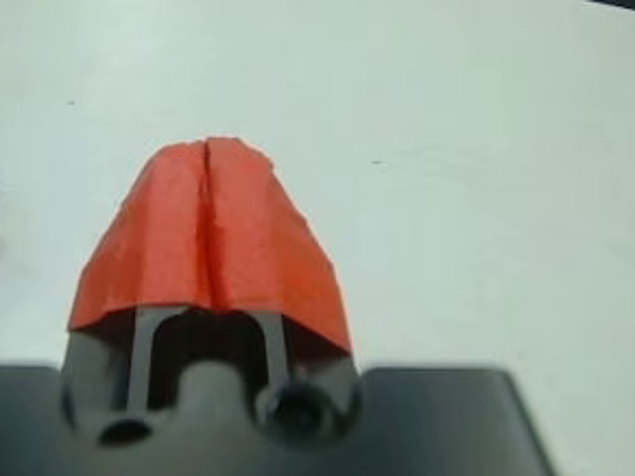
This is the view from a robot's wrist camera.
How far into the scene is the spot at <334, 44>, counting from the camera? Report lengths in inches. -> 16.5 in.
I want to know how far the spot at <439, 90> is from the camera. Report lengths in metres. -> 0.394 m.
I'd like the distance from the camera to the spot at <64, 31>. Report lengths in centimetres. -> 35.3 cm.
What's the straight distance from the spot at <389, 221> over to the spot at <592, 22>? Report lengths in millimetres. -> 393 mm.
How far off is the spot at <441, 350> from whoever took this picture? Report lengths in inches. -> 8.6 in.
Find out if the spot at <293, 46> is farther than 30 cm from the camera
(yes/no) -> Yes.
